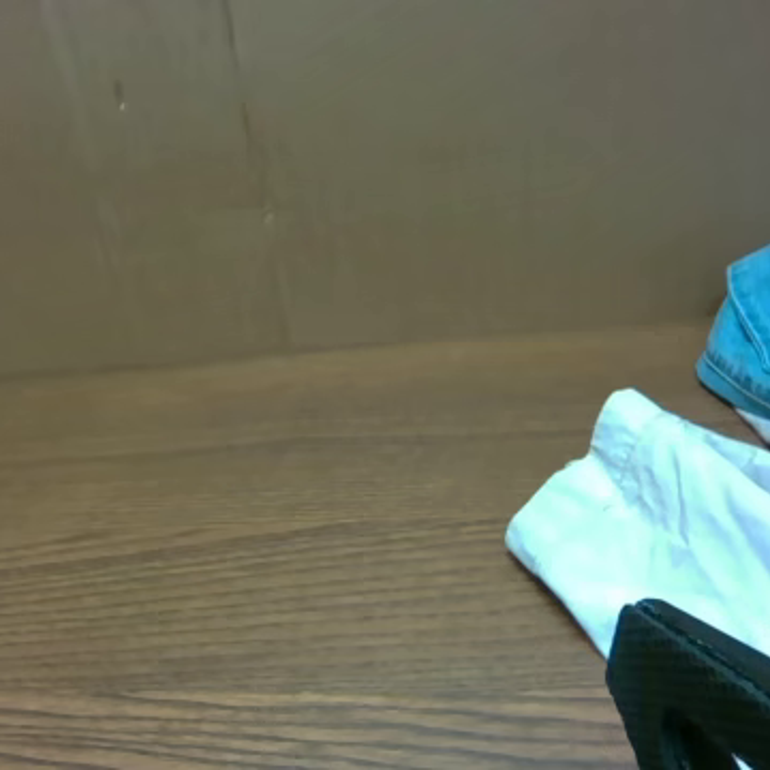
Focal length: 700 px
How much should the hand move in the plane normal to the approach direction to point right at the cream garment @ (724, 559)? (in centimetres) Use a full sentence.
In the tool frame, pointing the fingers straight at the cream garment @ (724, 559) calls for a shift of 18.8 centimetres right and 12.3 centimetres down.
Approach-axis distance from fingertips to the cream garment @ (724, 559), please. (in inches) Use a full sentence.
Depth-wise, along the approach, the cream garment @ (724, 559) lies in front of the fingers by 6.7 inches.
